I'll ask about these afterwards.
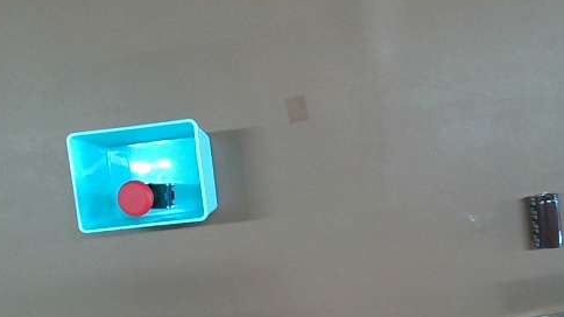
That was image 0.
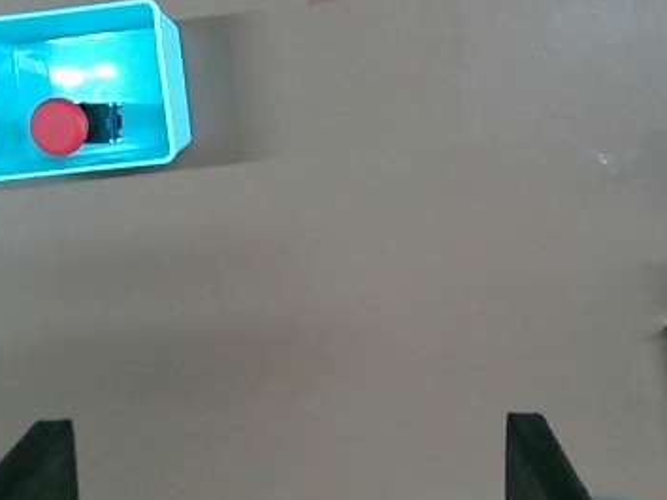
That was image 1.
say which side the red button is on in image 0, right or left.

Left.

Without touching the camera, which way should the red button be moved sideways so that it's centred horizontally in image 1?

Right.

